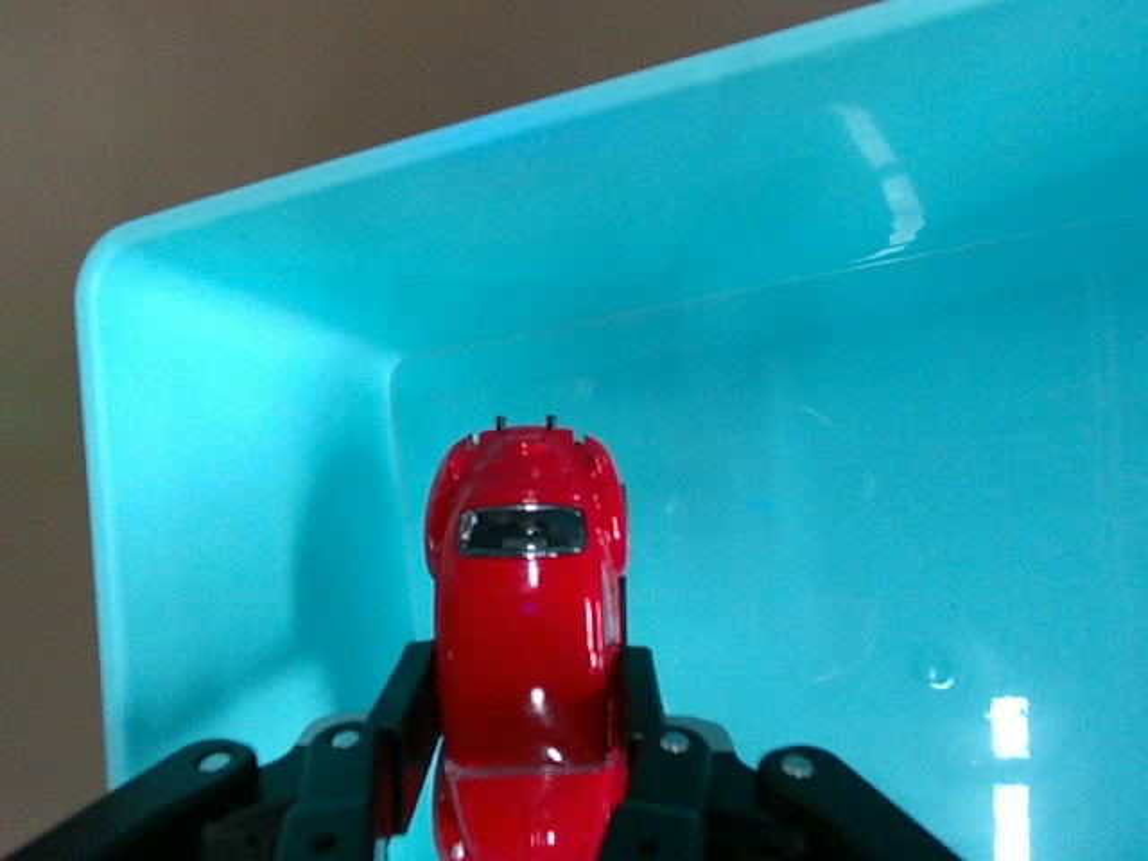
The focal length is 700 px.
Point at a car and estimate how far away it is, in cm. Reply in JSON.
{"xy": [528, 501], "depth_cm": 14.0}
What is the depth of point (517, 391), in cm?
22.2
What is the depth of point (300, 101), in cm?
24.7
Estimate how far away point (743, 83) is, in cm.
11.7
